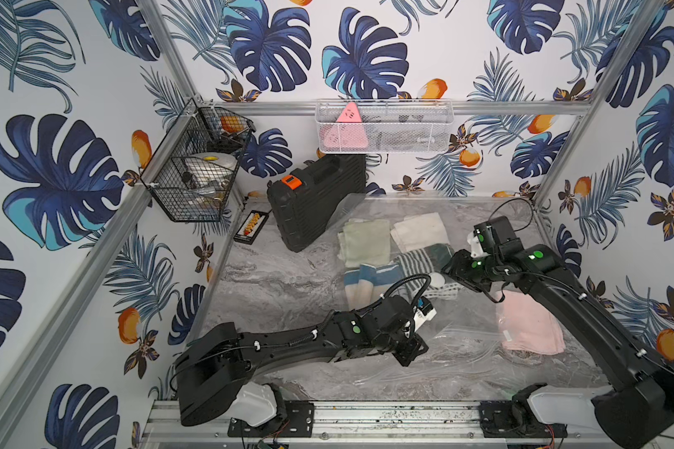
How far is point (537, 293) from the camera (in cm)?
51.9
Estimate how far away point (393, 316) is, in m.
0.596
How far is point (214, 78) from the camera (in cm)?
89.3
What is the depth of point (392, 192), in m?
1.257
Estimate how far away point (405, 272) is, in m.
0.974
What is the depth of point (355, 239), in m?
1.082
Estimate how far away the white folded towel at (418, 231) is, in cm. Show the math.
True size ≈ 19.3 cm
Edge pixels: (391, 236), (444, 226)
Size in pixels = √((444 - 391)² + (236 - 226)²) = 54 px
Focal length ≈ 310 px
Depth = focal length × true size / size in pixels = 310 × 19.3 / 54 = 110.8 cm
